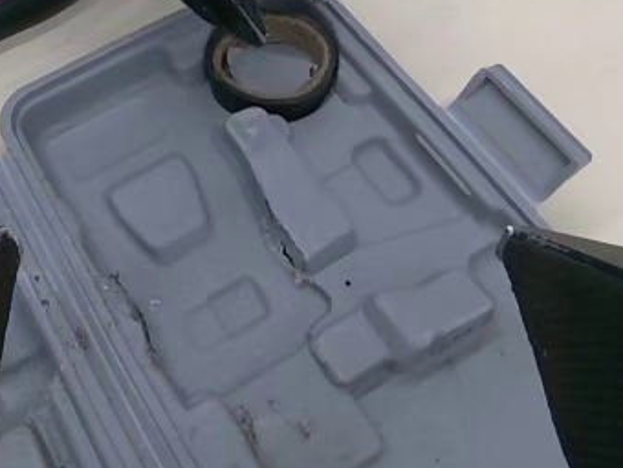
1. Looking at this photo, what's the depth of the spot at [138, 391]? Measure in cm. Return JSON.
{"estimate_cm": 19.0}
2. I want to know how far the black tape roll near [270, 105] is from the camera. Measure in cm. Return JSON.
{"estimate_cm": 22.9}
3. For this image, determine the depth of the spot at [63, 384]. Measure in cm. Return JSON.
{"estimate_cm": 18.9}
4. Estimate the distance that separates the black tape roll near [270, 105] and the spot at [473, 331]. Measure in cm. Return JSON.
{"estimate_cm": 9.1}
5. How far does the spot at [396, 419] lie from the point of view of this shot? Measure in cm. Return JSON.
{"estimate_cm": 19.9}
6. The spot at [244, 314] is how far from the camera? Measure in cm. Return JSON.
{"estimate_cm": 20.9}
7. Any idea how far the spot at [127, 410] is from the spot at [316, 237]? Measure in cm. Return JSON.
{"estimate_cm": 7.2}
